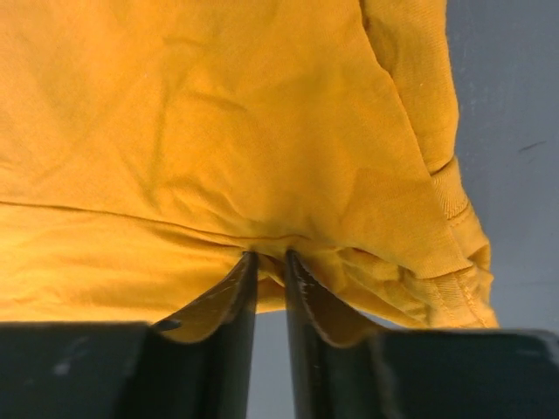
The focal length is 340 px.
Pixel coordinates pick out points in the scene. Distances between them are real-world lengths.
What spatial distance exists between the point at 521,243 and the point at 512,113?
0.188 ft

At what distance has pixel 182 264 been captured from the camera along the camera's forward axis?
0.497 ft

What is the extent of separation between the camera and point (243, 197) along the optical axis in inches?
5.07

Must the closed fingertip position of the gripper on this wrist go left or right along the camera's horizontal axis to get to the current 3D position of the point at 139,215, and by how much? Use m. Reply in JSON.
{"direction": "left", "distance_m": 0.053}

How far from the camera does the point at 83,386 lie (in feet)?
0.098

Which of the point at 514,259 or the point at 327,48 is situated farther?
the point at 514,259

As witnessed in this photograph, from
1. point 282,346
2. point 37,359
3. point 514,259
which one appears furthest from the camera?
point 282,346

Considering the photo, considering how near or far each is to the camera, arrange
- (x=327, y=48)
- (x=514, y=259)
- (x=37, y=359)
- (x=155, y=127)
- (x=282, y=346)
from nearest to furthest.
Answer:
(x=37, y=359) → (x=327, y=48) → (x=155, y=127) → (x=514, y=259) → (x=282, y=346)

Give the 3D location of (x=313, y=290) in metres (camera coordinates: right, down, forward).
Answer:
(0.010, 0.022, 0.098)

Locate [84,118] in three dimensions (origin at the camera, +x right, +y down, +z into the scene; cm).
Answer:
(-7.1, -3.4, 12.3)

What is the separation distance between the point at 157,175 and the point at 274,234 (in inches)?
1.98

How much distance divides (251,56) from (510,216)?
115 millimetres

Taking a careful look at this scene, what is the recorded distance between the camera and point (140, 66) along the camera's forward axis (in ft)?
0.371

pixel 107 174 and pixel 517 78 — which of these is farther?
pixel 107 174

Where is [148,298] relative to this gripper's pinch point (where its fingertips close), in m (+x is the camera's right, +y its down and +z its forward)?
(-0.059, 0.022, 0.015)

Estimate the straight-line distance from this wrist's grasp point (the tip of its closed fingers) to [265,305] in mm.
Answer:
24

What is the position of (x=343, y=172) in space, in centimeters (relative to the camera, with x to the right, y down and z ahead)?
(2.2, -1.4, 11.8)

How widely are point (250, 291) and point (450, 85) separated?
0.090 metres

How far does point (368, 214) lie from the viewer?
121 mm

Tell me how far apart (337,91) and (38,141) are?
0.112m

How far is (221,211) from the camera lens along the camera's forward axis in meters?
0.133

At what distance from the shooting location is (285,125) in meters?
0.117

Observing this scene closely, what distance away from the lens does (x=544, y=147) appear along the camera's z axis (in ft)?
0.393

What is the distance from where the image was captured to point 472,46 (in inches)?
4.15

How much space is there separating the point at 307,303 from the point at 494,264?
0.103 metres

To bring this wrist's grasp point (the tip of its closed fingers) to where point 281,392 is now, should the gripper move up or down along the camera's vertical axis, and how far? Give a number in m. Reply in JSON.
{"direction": "down", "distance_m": 0.087}

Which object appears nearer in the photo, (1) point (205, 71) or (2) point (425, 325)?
(1) point (205, 71)
